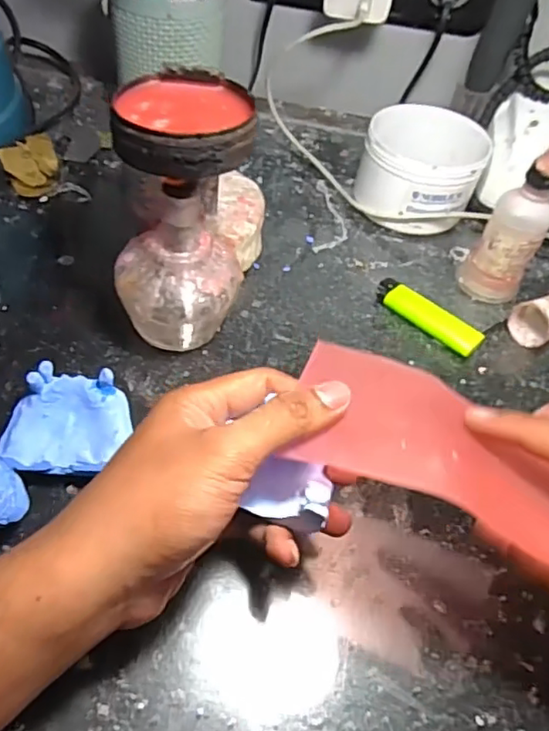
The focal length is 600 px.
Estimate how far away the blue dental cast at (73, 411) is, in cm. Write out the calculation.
Endpoints: (3, 431), (133, 430)
True size ≈ 7.0 cm
Size in pixels = √((133 − 3)² + (431 − 430)²) = 130 px
Depth = focal length × true size ÷ size in pixels = 600 × 7.0 ÷ 130 = 32.3 cm
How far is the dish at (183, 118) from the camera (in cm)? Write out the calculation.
Endpoints: (110, 125), (256, 125)
True size ≈ 7.4 cm
Size in pixels = 256 − 110 = 146 px
Depth = focal length × true size ÷ size in pixels = 600 × 7.4 ÷ 146 = 30.4 cm
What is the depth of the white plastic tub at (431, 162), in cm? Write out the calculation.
Endpoints: (358, 166), (486, 166)
True size ≈ 10.1 cm
Size in pixels = 486 − 358 = 128 px
Depth = focal length × true size ÷ size in pixels = 600 × 10.1 ÷ 128 = 47.3 cm
